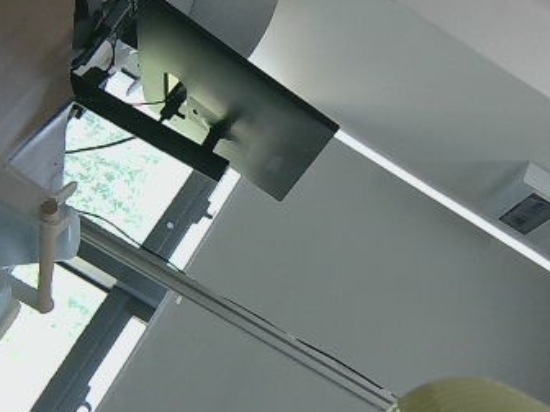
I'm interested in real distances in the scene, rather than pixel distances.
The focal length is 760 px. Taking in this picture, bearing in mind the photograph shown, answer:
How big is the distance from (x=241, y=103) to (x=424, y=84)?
156.7cm

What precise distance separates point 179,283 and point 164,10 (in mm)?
558

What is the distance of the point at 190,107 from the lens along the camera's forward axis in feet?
4.091

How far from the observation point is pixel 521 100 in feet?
7.826

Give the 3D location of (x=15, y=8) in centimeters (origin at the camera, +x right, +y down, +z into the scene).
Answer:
(-25.8, -19.7, 77.3)

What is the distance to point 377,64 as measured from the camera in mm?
2572

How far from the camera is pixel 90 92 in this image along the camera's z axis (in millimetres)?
1218

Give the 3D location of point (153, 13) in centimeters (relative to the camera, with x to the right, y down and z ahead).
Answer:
(-16.3, -25.8, 103.0)

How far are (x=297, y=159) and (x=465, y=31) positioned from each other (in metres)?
1.344

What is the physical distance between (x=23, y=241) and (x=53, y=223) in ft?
0.483

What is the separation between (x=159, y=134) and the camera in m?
1.229

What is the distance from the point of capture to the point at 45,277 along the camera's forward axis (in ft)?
2.419

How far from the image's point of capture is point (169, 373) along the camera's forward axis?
2550 mm

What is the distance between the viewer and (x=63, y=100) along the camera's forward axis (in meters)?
1.065

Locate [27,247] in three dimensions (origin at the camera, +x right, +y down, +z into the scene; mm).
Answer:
(-245, 41, 770)

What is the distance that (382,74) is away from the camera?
2.600 m
